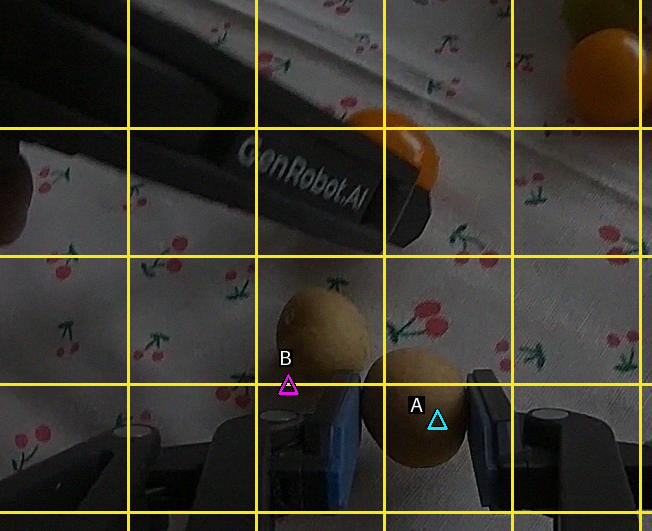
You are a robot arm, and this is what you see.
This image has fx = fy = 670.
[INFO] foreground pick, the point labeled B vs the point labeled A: the point labeled A
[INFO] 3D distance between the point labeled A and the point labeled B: 2.6 inches
